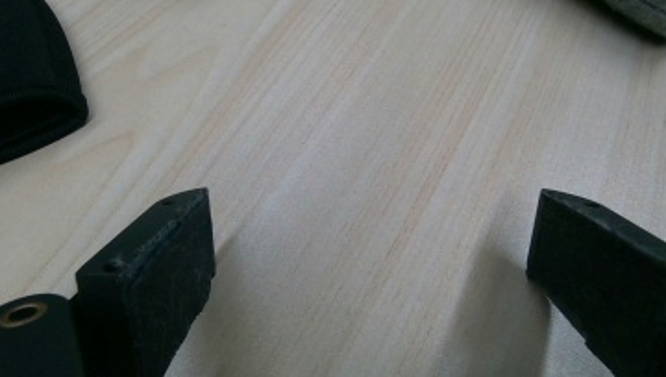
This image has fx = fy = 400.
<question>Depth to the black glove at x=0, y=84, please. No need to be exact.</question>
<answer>11 centimetres</answer>
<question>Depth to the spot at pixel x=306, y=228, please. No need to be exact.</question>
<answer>11 centimetres</answer>
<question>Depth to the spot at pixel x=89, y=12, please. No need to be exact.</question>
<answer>15 centimetres</answer>
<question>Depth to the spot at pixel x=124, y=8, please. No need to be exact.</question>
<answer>15 centimetres</answer>
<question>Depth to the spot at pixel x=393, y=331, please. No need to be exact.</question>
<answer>10 centimetres</answer>
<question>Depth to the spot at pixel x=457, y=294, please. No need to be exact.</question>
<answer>10 centimetres</answer>
